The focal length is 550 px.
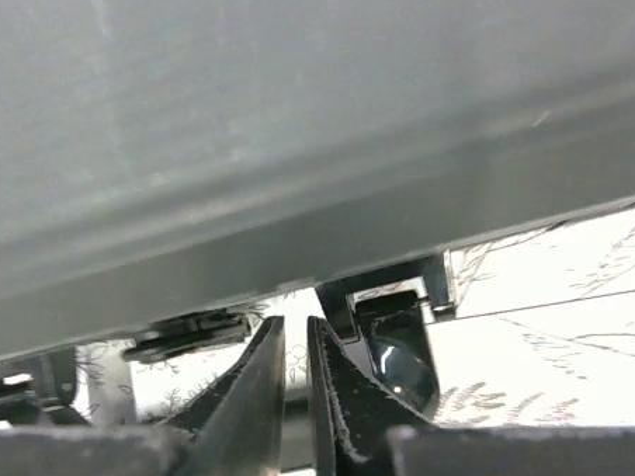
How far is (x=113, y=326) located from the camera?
96 millimetres

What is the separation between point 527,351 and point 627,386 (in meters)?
0.032

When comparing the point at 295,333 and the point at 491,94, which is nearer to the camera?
the point at 491,94

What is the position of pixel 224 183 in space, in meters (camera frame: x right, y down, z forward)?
(-0.016, -0.009, 0.094)

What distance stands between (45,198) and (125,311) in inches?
1.03

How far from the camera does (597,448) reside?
3.3cm

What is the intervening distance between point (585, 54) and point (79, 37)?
8.6 cm

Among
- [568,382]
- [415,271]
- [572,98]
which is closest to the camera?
[572,98]

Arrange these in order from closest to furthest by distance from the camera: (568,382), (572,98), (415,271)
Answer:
(572,98), (415,271), (568,382)

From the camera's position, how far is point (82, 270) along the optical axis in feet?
0.320

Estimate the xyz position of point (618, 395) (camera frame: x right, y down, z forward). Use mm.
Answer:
(95, 50, 173)

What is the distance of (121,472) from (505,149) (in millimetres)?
72

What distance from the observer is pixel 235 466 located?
0.238ft

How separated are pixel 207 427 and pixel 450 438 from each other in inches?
1.77

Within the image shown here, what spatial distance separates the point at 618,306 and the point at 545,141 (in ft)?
0.372

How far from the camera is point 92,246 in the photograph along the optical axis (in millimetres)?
98

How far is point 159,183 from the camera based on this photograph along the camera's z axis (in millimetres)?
96

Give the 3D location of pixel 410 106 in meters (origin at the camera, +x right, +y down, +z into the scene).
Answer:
(0.015, -0.021, 0.090)

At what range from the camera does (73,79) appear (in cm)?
10.1

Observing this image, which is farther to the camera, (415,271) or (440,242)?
(415,271)

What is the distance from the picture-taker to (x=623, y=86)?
0.085 metres

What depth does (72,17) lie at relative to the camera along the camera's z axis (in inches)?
4.01
